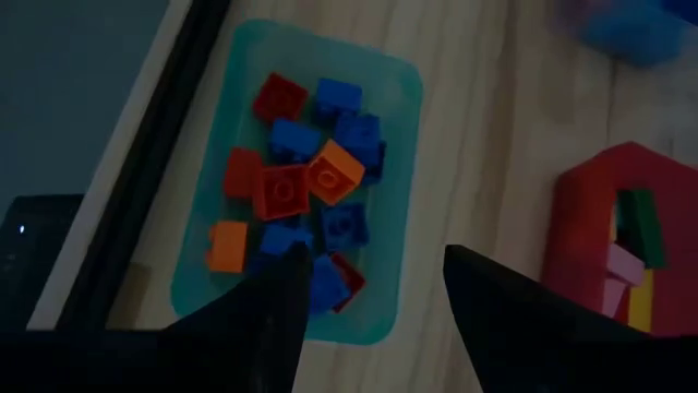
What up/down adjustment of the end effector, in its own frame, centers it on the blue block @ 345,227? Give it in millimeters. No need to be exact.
Down 49 mm
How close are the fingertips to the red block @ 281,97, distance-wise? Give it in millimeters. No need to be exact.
185 mm
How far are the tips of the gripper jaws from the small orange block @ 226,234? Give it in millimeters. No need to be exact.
145 mm
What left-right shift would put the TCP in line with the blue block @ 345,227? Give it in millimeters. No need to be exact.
Left 15 mm
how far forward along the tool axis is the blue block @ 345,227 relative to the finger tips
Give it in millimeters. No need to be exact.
134 mm
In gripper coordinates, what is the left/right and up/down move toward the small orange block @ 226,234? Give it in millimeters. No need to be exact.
Left 90 mm, down 41 mm
